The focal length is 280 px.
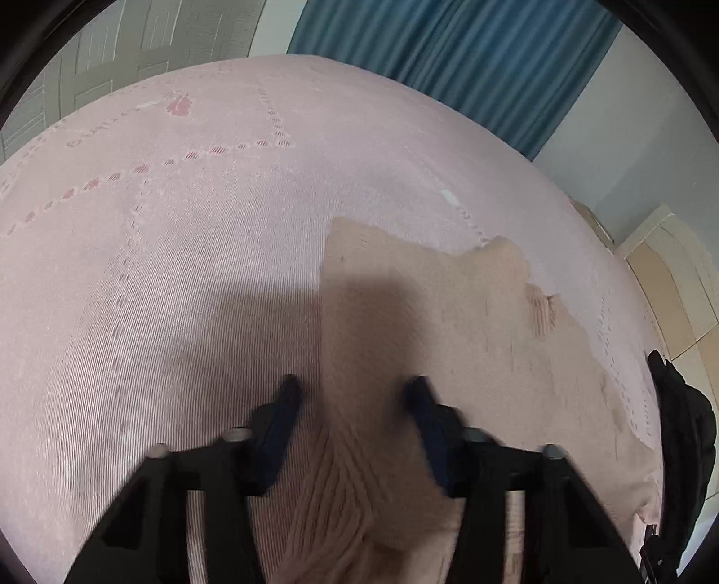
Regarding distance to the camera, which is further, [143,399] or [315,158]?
[315,158]

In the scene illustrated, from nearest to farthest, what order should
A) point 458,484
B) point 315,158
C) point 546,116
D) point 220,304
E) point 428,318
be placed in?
point 458,484
point 220,304
point 428,318
point 315,158
point 546,116

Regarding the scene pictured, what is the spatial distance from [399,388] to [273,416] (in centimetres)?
6.4

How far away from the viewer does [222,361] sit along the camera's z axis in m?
0.116

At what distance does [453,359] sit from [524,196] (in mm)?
553

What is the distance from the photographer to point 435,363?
0.142 m

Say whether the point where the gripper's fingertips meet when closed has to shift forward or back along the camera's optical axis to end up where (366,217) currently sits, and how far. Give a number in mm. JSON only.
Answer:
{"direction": "forward", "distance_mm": 82}

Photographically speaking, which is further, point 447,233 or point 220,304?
point 447,233

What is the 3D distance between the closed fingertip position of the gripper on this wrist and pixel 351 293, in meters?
0.047

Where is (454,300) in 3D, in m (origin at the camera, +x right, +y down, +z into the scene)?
(0.065, -0.008, 0.172)

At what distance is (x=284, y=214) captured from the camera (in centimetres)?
18.3

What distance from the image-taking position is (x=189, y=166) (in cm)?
18.1

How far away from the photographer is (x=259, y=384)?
11.8 centimetres

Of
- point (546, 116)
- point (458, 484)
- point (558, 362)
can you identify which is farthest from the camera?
point (546, 116)

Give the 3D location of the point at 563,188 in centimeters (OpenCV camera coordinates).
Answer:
(163.9, -98.2, 154.9)

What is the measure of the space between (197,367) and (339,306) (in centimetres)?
7.7

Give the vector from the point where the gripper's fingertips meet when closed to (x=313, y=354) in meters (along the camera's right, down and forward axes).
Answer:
(-0.020, -0.014, 0.005)

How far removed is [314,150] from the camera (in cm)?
25.2

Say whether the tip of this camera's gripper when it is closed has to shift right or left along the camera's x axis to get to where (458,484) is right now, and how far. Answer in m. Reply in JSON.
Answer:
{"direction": "right", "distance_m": 0.028}

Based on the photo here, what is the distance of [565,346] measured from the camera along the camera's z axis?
209 mm

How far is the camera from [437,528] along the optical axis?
9.5 cm

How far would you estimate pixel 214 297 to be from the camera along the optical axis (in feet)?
0.429

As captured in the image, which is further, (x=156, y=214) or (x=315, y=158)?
(x=315, y=158)

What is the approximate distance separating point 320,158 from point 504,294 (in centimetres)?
21.4

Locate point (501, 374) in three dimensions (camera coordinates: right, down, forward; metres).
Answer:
(0.097, 0.040, 0.161)

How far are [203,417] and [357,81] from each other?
36.16 inches

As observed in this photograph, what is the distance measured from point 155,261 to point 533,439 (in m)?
0.265
